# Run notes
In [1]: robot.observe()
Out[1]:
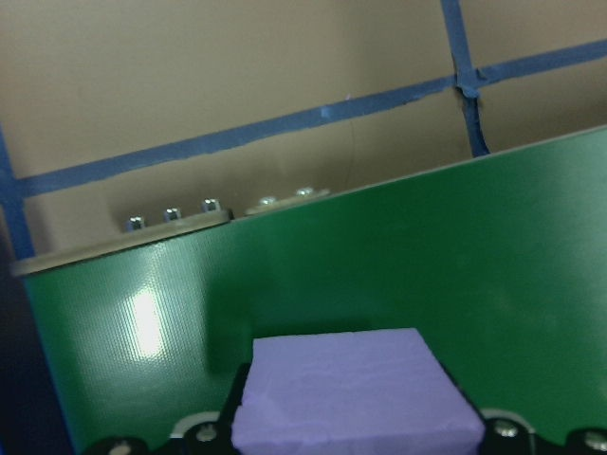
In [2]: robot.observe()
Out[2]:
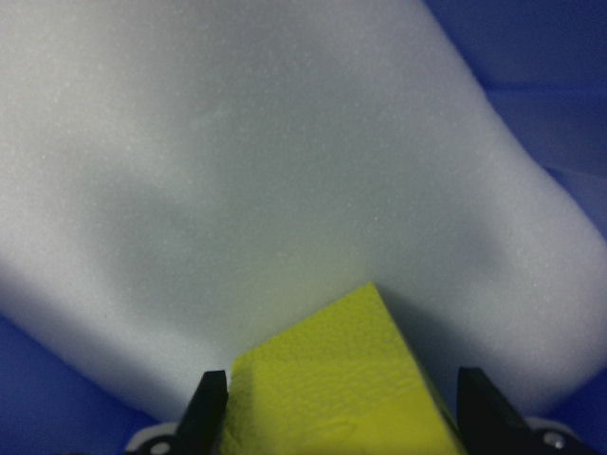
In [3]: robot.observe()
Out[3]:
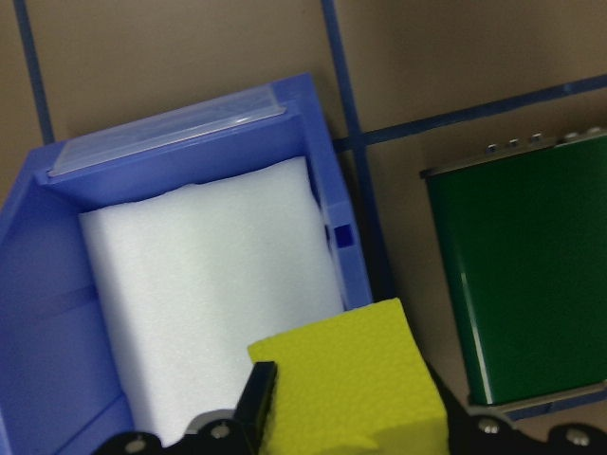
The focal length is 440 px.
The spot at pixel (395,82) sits 33 centimetres from the camera.
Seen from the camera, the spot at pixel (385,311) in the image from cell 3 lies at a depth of 15 centimetres.
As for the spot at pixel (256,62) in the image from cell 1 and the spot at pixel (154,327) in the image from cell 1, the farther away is the spot at pixel (256,62) in the image from cell 1.
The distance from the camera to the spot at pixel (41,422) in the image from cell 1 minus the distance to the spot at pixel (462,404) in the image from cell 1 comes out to 11 centimetres.
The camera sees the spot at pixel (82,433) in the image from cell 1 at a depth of 16 centimetres.
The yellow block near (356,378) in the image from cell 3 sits 13 centimetres from the camera.
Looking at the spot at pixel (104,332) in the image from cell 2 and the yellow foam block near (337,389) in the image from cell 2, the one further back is the spot at pixel (104,332) in the image from cell 2.
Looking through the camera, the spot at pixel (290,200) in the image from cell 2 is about 15 centimetres away.
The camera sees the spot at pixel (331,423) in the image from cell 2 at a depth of 11 centimetres.
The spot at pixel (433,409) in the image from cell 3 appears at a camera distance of 12 centimetres.
